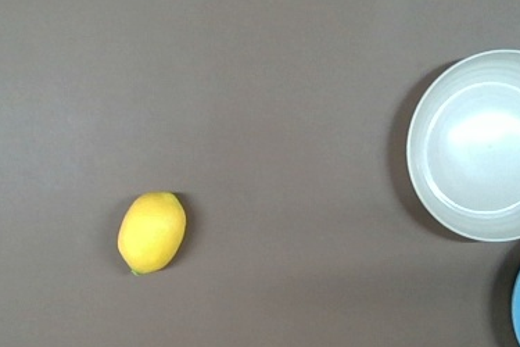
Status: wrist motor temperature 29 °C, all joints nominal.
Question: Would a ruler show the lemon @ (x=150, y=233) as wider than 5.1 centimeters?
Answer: yes

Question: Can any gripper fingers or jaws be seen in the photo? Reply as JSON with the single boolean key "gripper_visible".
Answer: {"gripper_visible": false}

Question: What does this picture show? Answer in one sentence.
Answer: A yellow lemon lies on a plain grey-brown surface, with a round white dish partly in view on the right and the edge of something blue in the lower right corner.

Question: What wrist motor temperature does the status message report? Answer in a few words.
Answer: 29 °C

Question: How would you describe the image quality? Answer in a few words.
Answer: Slightly soft and a bit grainy

